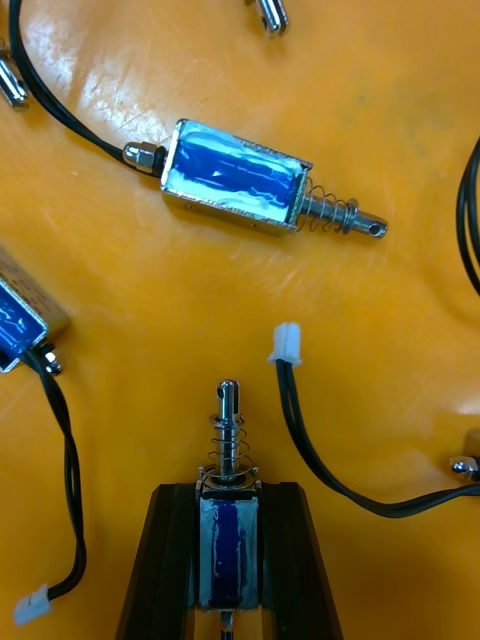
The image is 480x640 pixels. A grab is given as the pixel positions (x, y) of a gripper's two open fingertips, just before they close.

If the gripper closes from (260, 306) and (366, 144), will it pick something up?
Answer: No

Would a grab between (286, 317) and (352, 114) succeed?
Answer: No

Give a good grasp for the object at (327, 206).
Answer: [[234, 273], [283, 116]]

